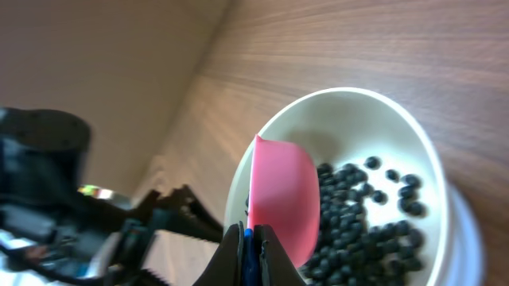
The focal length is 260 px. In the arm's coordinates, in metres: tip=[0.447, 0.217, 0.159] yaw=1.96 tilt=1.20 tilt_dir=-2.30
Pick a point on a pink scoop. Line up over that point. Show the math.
Pink scoop: pixel (285, 190)
Going straight down, the gripper lands at: (402, 266)
Gap right in the image ≈ 0.001 m
Gap up in the image ≈ 0.023 m
Image right, in the arm's axes = (cos(yaw), sin(yaw)) = (cos(1.96), sin(1.96)) = (-0.379, 0.925)
Image up, in the arm's axes = (-sin(yaw), cos(yaw)) = (-0.925, -0.379)
Move = gap right * image right + gap up * image up = 0.001 * (-0.379, 0.925) + 0.023 * (-0.925, -0.379) = (-0.022, -0.008) m
Goal = tip + move = (0.447, 0.217) + (-0.022, -0.008) = (0.425, 0.209) m
Length of the move = sqrt((-0.022)^2 + (-0.008)^2) = 0.023 m
Already lined up (within 0.02 m)? 0.023 >= 0.02, so no
